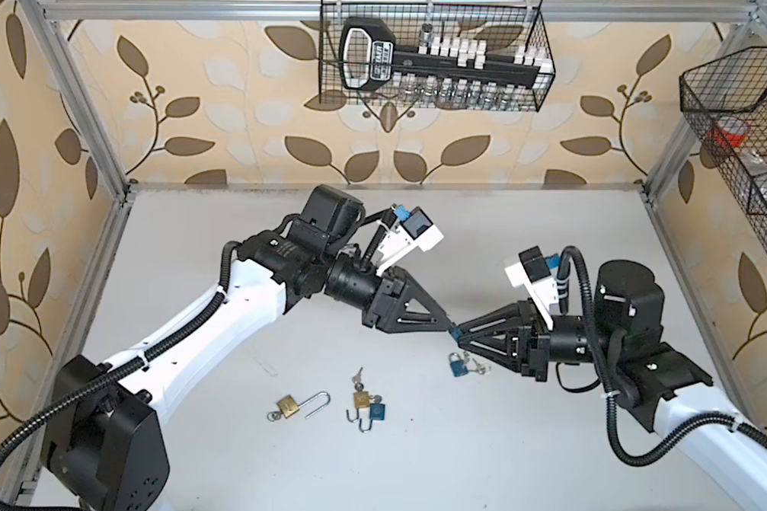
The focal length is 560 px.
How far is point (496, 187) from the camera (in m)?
1.253
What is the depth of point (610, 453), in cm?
57.1
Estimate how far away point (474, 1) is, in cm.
92.4
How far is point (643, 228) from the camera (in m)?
1.172
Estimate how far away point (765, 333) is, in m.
0.941
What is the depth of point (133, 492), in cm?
45.9
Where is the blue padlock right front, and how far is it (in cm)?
(457, 368), 95.3 cm
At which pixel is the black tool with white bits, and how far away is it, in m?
(372, 59), 0.863 m
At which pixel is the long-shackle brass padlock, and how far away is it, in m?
(287, 406), 0.910 m
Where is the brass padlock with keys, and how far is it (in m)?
(361, 398), 0.917 m
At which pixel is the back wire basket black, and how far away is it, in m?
(505, 14), 0.925 m
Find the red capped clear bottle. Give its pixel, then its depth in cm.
(730, 132), 89.1 cm
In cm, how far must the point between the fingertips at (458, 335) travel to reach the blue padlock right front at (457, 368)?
27.3
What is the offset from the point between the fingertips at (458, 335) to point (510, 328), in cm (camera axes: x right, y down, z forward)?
5.3, -1.5, -4.5
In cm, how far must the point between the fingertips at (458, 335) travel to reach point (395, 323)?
9.4
